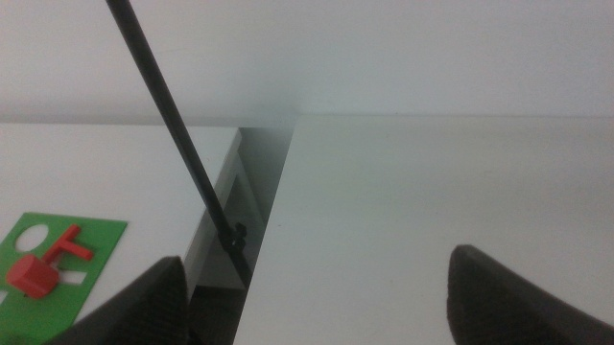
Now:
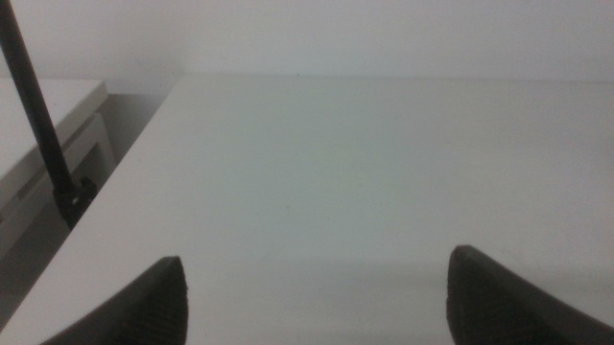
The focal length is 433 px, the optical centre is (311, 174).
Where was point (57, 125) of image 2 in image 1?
[215, 183]
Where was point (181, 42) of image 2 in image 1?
[299, 93]
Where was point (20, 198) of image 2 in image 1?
[200, 248]
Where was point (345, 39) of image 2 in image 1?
[446, 88]
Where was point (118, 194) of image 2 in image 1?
[273, 264]
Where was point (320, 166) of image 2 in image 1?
[423, 239]
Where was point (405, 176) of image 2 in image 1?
[495, 256]
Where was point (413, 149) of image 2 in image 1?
[505, 220]
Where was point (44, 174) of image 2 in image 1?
[212, 224]
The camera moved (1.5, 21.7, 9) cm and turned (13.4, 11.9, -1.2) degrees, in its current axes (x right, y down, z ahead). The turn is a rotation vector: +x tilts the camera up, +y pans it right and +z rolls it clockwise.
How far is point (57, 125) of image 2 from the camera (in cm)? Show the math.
In image 1: (215, 183)
Lens distortion: small
Without the rotation = (215, 183) rotated by (-13.4, -11.9, 1.2) degrees = (108, 288)
Shift in y = 288 - 125 = 163 px
Pixels from centre = 288 - 174 = 114 px
Depth = (focal length × move down - pixels from centre × move ahead) / shift = (433 × 21.7 - 114 × 9) / 163 = (9396.1 - 1026) / 163 = 8370.1 / 163 = 51.4 cm
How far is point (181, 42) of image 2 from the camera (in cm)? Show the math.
In image 1: (299, 93)
Lens distortion: small
Without the rotation = (299, 93) rotated by (-13.4, -11.9, 1.2) degrees = (208, 194)
Shift in y = 194 - 42 = 152 px
Pixels from centre = 194 - 174 = 20 px
Depth = (focal length × move down - pixels from centre × move ahead) / shift = (433 × 21.7 - 20 × 9) / 152 = (9396.1 - 180) / 152 = 9216.1 / 152 = 60.6 cm
